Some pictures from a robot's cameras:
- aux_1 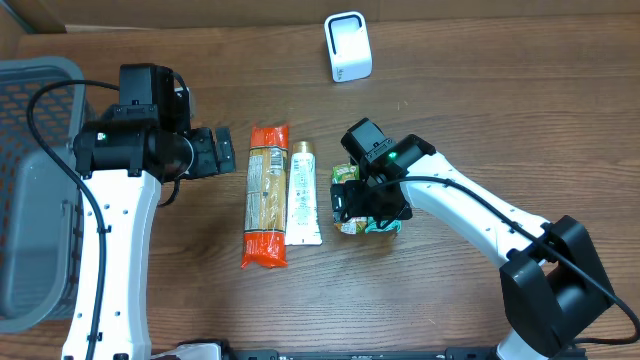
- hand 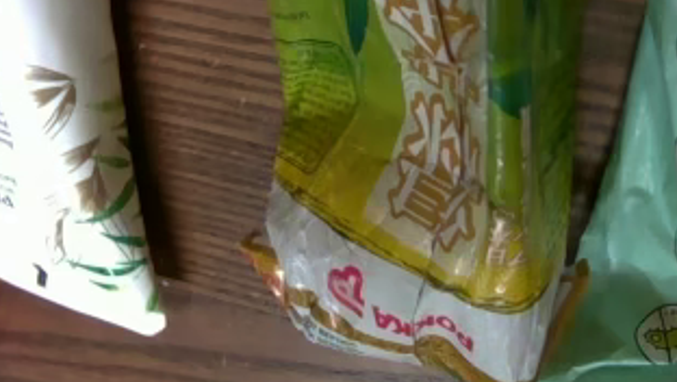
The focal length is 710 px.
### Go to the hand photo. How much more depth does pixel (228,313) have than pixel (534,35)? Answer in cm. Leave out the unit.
9.6

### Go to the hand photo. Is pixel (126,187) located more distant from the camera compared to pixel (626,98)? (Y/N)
Y

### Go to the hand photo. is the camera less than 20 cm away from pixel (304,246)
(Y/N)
Y

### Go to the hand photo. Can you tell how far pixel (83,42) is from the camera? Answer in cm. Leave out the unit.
14.5

